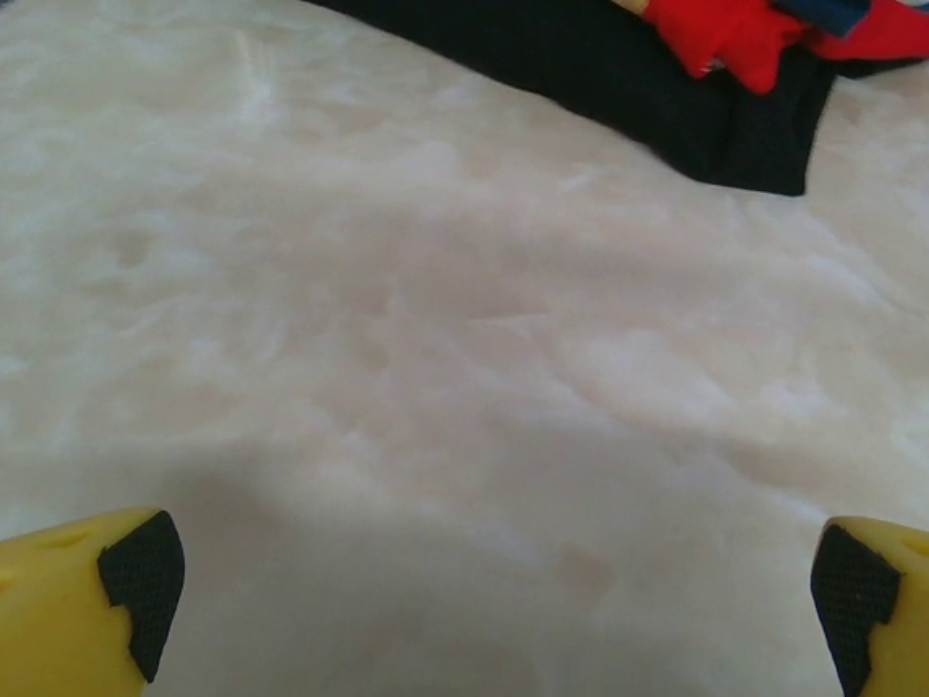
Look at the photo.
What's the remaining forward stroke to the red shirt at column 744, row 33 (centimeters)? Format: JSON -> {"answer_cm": 13}
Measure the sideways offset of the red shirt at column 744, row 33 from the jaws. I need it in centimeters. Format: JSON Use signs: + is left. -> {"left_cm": -7}
